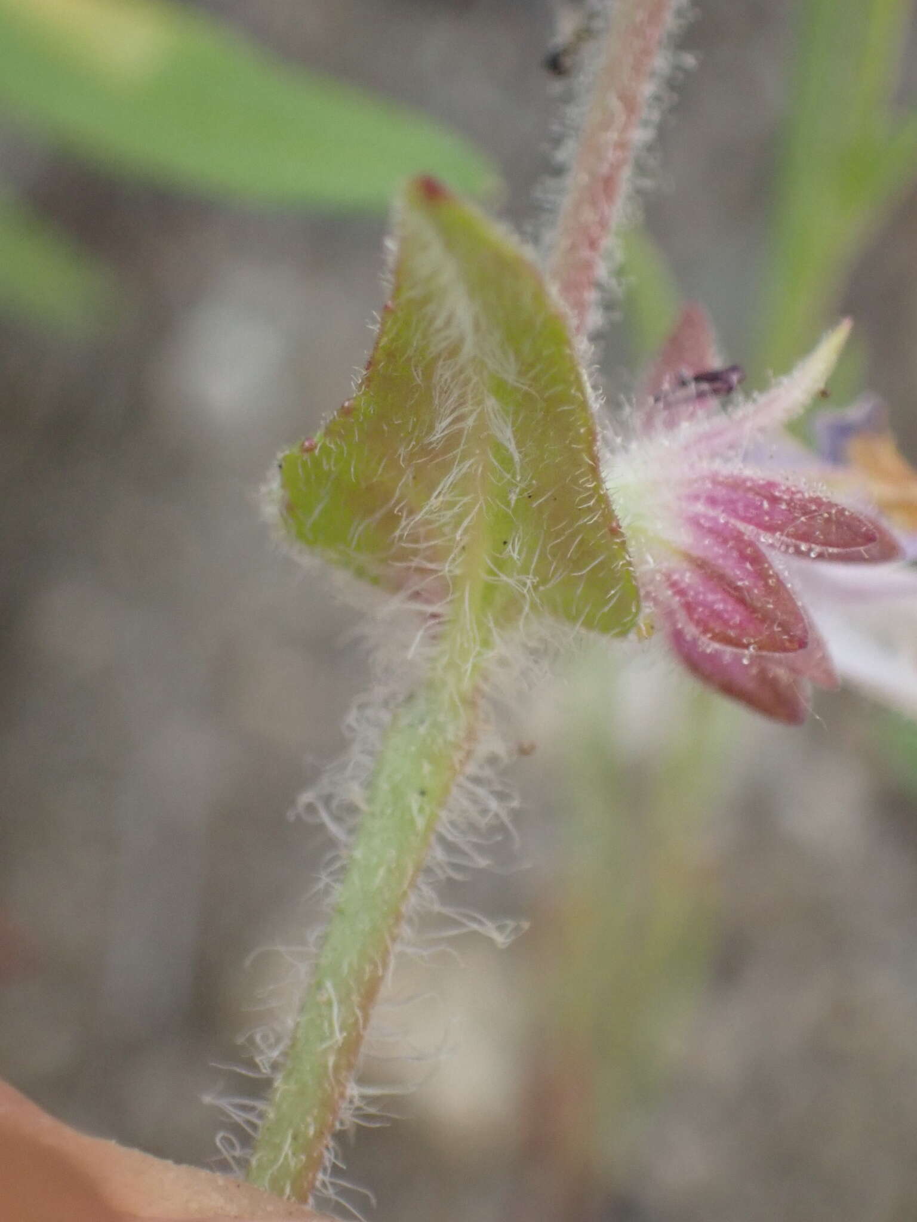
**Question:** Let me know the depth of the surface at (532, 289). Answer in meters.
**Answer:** 0.037 metres.

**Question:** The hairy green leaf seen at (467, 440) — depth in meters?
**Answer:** 0.042 metres.

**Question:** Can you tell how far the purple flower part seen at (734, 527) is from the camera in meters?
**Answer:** 0.044 metres.

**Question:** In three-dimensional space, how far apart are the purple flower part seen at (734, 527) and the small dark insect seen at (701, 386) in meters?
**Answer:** 0.006 metres.

